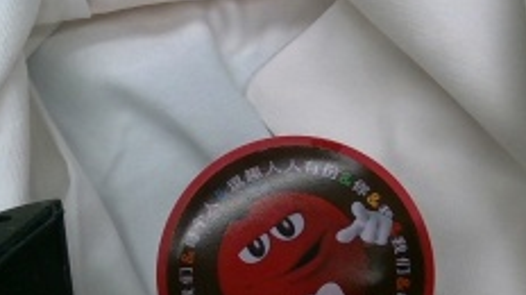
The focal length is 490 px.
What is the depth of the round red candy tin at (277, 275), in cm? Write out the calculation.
True size: about 6.3 cm
Opposite edges: (159, 275), (434, 275)
Apparent size = 434 - 159 = 275 px
Depth = focal length * true size / apparent size = 490 * 6.3 / 275 = 11.2 cm
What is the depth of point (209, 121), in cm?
19.2
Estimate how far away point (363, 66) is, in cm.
19.1
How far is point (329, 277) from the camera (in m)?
0.111
